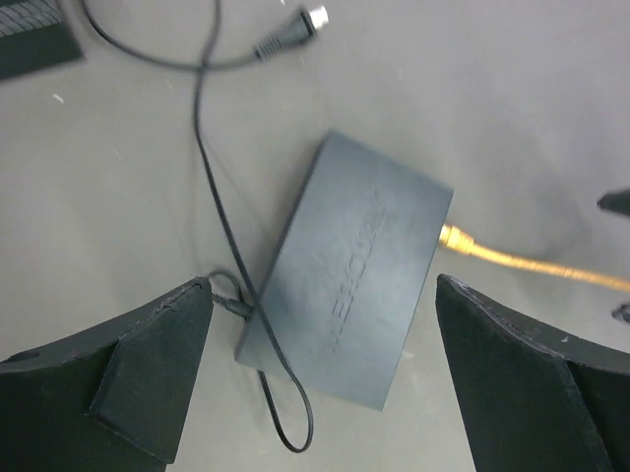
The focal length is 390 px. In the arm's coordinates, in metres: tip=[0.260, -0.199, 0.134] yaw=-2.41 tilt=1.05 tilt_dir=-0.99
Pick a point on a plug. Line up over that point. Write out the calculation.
Plug: pixel (300, 29)
Spot straight below the gripper: (287, 290)
Gap right in the picture ~ 0.005 m
Gap up in the picture ~ 0.175 m
Picture right, in the arm's axes = (cos(yaw), sin(yaw)) = (cos(-2.41), sin(-2.41)) = (-0.744, -0.668)
Picture up, in the arm's axes = (-sin(yaw), cos(yaw)) = (0.668, -0.744)
Move = gap right * picture right + gap up * picture up = 0.005 * (-0.744, -0.668) + 0.175 * (0.668, -0.744) = (0.113, -0.134) m
Target = tip + move = (0.260, -0.199) + (0.113, -0.134) = (0.373, -0.333) m
Distance to move = sqrt(0.113**2 + (-0.134)**2) = 0.175 m
Already lined up (within 0.02 m)? 0.175 >= 0.02, so no
